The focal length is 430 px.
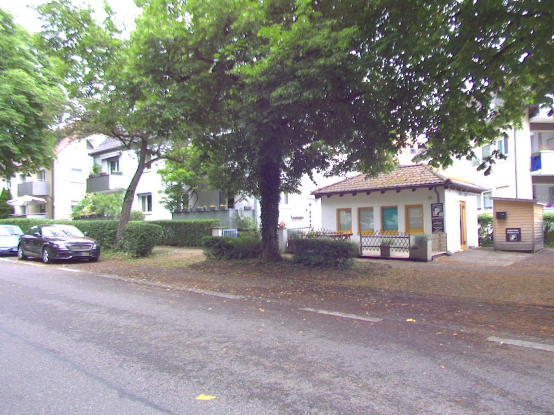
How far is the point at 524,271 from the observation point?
11.1 metres

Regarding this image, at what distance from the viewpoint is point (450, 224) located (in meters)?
16.8

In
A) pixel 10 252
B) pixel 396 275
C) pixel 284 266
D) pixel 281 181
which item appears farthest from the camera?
pixel 10 252

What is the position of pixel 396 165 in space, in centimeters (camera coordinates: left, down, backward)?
(-429, -145, -1521)

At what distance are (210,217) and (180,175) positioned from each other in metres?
2.85

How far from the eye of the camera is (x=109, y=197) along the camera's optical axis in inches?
1154

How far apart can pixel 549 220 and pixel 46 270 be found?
65.9ft

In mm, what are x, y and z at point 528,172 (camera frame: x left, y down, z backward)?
(-12946, -1765, -21364)

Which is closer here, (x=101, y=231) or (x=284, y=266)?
(x=284, y=266)

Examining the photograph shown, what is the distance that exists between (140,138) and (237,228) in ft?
22.3

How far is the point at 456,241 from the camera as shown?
1728 cm

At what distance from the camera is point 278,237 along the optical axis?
12.8 m

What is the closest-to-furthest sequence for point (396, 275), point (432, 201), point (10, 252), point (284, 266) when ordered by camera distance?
point (396, 275)
point (284, 266)
point (432, 201)
point (10, 252)

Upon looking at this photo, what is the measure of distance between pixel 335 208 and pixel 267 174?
26.9 feet

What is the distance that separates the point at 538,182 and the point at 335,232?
36.3 ft

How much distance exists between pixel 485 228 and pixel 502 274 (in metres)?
10.8

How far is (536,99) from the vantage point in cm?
718

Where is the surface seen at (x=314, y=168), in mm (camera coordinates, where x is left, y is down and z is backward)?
(-1170, -1149, -13095)

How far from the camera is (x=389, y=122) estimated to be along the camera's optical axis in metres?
13.4

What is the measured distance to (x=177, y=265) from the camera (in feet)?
50.6

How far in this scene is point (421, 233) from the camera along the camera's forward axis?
17286 mm

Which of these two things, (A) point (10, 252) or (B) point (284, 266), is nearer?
(B) point (284, 266)

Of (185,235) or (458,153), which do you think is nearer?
(458,153)
